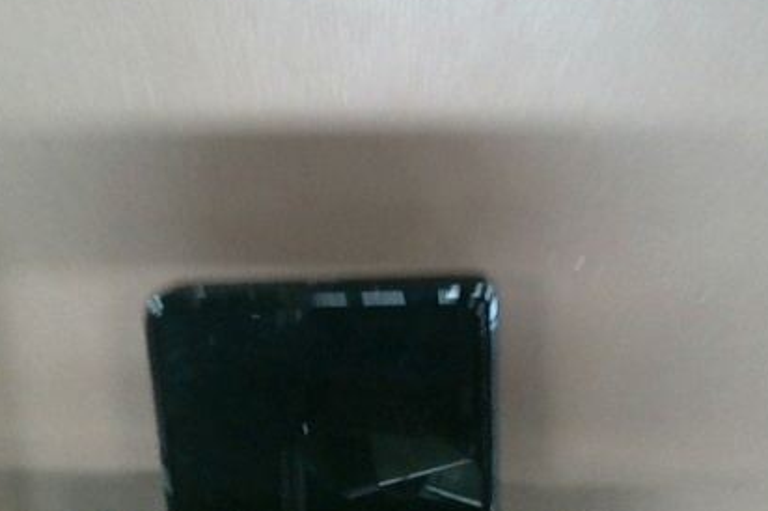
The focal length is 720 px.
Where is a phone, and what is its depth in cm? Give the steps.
Position in the image: (325, 476)
Endpoints: (166, 496), (496, 496)
Size in pixels = 496 - 166 = 330 px
Real size ≈ 6.9 cm
Distance from the camera = focal length × real size / size in pixels = 720 × 6.9 / 330 = 15.1 cm
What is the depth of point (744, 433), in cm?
15.2
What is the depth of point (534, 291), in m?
0.147
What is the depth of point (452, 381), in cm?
14.0
